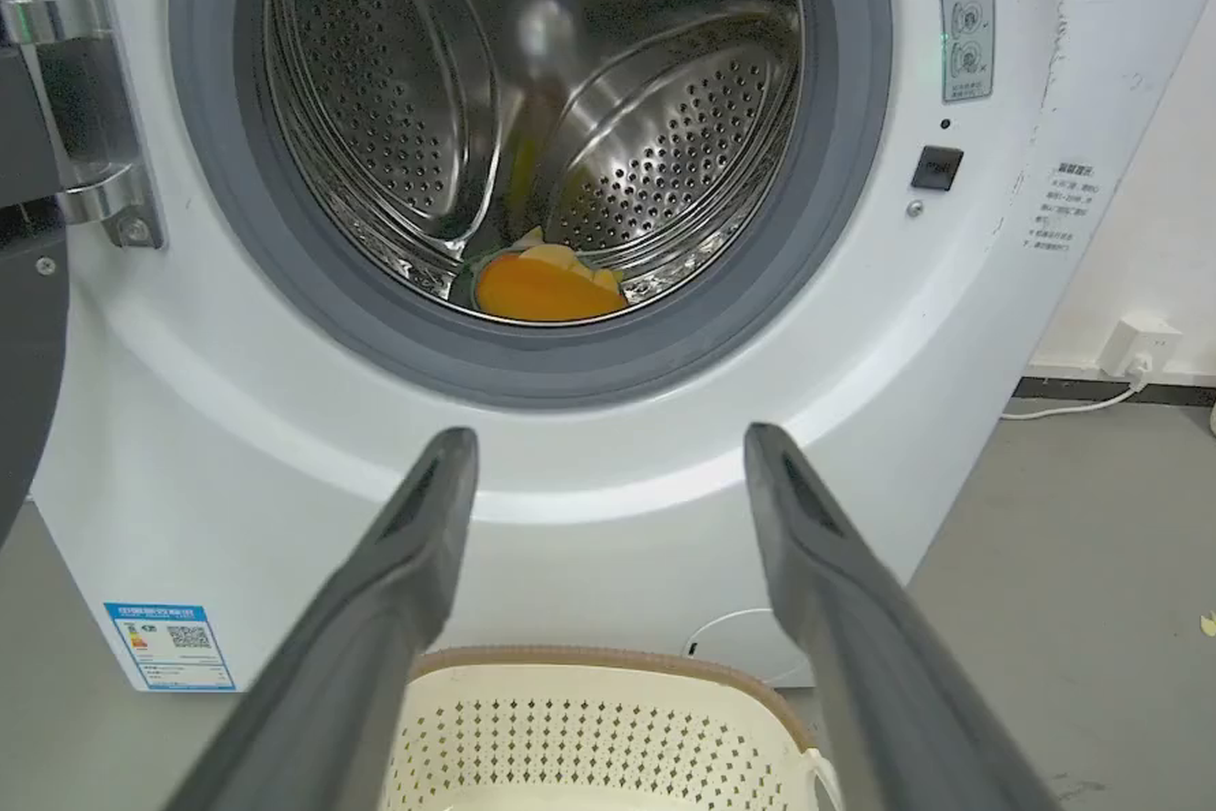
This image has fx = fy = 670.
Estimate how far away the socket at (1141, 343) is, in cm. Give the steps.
True size ≈ 10.4 cm
Edges: (1125, 377), (1155, 317)
Size in pixels = √((1155 − 1125)² + (377 − 317)²) = 67 px
Distance from the camera = focal length × true size ÷ size in pixels = 670 × 10.4 ÷ 67 = 104.0 cm
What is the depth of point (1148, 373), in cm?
106.1
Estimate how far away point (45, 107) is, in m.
0.276
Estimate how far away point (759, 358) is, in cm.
40.9
